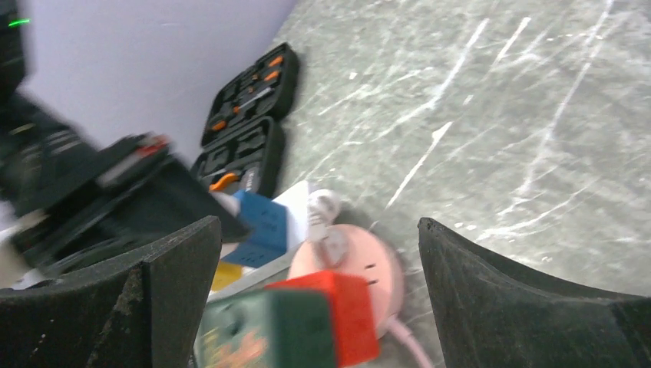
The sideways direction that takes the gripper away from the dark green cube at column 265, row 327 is right.
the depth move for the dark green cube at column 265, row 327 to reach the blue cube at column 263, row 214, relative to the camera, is farther
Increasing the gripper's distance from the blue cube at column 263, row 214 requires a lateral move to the right.
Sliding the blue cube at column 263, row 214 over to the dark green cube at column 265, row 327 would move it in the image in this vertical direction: down.
